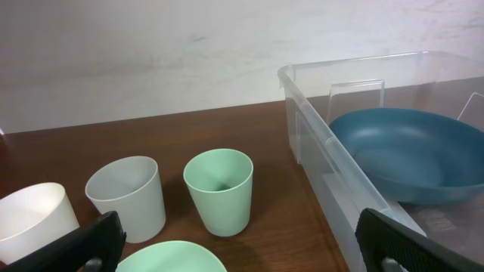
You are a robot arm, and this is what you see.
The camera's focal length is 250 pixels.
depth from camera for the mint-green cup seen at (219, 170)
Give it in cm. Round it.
31 cm
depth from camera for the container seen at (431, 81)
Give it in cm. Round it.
40 cm
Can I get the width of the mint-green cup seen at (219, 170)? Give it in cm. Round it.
6 cm
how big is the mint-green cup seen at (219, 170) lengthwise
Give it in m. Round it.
0.10 m
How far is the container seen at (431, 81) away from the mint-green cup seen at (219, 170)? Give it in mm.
375 mm
